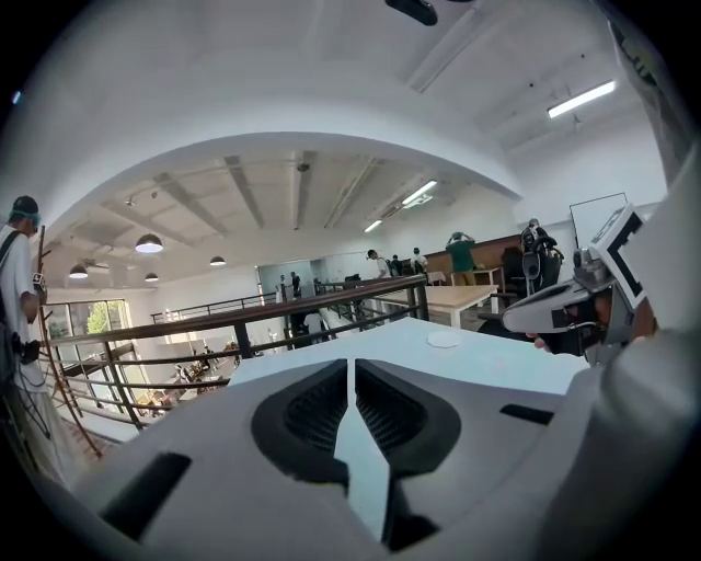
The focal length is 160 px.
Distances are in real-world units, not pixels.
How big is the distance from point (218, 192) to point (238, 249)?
2.215 meters

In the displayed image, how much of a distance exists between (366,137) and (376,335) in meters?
1.441

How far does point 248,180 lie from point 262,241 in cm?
237.3

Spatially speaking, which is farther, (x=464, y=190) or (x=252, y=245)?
(x=252, y=245)

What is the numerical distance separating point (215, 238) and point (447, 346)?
689.9cm

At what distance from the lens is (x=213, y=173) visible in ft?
8.446

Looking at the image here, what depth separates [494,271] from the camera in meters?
3.384

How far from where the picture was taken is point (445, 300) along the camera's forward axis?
1319mm

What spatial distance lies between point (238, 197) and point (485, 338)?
5451 mm

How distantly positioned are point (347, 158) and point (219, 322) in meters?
3.707

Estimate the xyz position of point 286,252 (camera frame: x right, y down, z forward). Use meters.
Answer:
(-2.207, -0.916, 5.463)

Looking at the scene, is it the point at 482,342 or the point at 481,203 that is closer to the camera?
the point at 482,342

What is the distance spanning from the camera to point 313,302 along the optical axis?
94.6 cm

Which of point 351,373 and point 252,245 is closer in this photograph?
point 351,373

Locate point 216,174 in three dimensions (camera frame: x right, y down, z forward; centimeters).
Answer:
(-293.0, -228.6, 266.2)

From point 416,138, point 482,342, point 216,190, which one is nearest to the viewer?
point 482,342

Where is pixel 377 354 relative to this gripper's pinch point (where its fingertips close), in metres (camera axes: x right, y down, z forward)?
(0.100, 0.250, 0.515)

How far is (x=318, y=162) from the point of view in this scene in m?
3.099

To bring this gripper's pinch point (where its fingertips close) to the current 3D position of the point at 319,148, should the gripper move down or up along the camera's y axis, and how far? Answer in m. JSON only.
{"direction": "up", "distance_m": 1.102}

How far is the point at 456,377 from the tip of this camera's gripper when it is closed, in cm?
46.0

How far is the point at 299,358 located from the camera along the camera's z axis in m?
0.679

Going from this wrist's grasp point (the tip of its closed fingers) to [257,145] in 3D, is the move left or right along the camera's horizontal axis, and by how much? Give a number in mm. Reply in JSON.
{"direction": "left", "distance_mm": 680}

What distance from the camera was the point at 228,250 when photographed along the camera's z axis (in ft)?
16.217

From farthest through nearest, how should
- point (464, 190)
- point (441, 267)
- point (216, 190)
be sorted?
point (441, 267) > point (464, 190) > point (216, 190)

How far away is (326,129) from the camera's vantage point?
0.975 m

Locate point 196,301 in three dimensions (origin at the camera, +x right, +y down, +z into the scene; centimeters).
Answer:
(-523.4, 78.0, 440.6)

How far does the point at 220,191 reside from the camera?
10.672 feet
